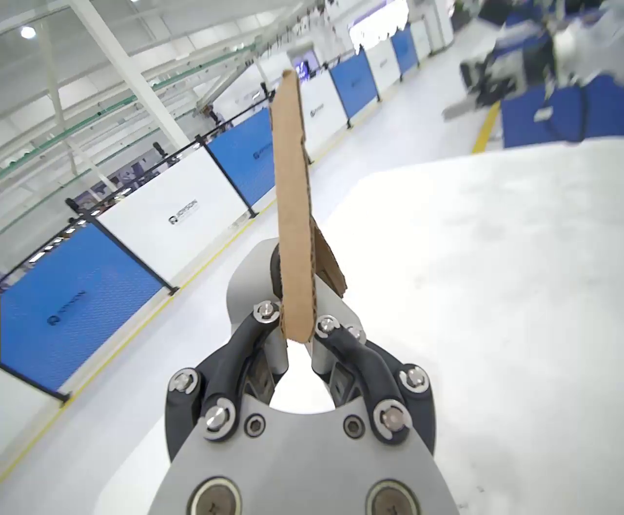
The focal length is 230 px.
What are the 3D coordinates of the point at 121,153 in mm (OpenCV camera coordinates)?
(-3465, -2094, 4238)

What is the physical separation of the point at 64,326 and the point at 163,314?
754 millimetres

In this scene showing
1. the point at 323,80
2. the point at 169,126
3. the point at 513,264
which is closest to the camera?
the point at 513,264

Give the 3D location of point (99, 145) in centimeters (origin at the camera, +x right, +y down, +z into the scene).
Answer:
(-388.2, -225.2, 417.3)

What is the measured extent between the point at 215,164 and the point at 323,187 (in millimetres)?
1284

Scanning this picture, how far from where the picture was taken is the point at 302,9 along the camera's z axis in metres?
4.95

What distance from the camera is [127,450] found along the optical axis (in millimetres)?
1208

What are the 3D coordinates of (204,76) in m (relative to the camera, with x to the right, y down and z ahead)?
(-2.316, -4.350, 5.200)

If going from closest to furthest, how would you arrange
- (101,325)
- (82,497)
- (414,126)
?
1. (82,497)
2. (101,325)
3. (414,126)

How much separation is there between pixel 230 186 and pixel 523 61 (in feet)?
9.36

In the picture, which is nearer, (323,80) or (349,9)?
(323,80)

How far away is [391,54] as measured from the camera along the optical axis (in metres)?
4.35

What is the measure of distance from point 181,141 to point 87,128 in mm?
3178

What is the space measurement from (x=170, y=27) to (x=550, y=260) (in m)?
6.81

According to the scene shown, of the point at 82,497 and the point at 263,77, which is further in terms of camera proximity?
the point at 263,77

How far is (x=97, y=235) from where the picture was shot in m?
1.91

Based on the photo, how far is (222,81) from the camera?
17.196 feet

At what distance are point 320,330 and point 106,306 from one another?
263.7 cm

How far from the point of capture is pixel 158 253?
2.28 m

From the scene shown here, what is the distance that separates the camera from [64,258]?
1773mm

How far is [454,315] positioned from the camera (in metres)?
0.30

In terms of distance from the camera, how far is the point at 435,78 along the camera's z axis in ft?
12.95

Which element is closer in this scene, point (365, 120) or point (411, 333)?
point (411, 333)
